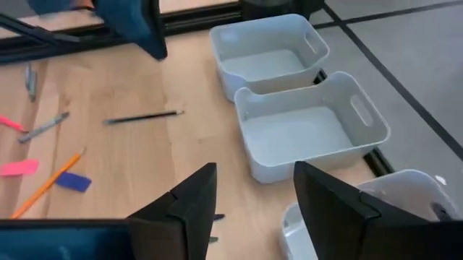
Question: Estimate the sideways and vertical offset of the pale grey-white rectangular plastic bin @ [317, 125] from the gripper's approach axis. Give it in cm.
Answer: 14 centimeters right; 8 centimeters down.

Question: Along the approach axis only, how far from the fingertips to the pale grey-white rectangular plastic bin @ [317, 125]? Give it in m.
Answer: 0.29 meters.

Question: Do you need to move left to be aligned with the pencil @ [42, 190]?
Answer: Yes.

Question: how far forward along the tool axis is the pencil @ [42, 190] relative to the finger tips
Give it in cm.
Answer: 20 centimeters.

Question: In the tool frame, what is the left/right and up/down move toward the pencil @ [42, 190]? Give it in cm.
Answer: 30 centimeters left; 15 centimeters down.

